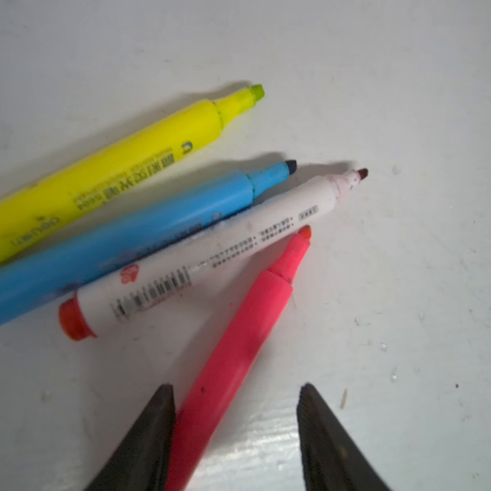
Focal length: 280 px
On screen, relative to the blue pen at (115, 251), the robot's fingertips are lower.
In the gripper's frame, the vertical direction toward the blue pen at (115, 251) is up.
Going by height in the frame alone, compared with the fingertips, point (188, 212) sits higher.
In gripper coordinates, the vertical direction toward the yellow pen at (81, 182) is up.
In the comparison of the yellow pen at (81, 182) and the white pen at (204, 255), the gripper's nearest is the white pen.
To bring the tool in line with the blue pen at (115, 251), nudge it left.
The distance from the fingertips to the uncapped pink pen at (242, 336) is 0.020 m.
